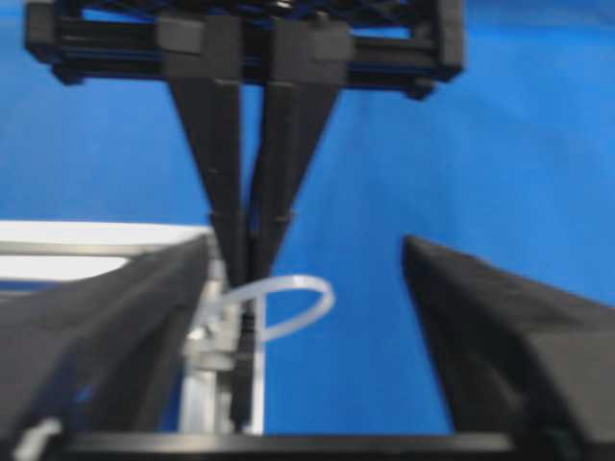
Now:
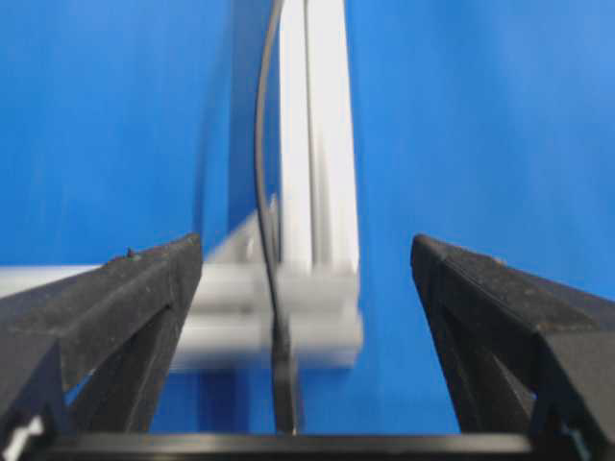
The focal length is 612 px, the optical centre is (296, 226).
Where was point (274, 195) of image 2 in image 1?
out of view
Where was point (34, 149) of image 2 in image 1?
out of view
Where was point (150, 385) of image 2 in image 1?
on the gripper
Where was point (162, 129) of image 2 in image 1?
out of view
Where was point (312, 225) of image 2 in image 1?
out of view
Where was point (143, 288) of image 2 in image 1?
on the gripper
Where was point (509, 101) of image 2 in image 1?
out of view
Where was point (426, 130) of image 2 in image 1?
out of view
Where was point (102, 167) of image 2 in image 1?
out of view
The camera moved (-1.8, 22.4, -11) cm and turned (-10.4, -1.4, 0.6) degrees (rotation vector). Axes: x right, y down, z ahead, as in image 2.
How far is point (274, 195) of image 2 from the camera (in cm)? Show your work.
Same point in image 1: out of view, so can't triangulate
Estimated depth ≈ 26.2 cm
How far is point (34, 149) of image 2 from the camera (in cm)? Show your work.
Same point in image 1: out of view, so can't triangulate
Estimated depth ≈ 26.9 cm
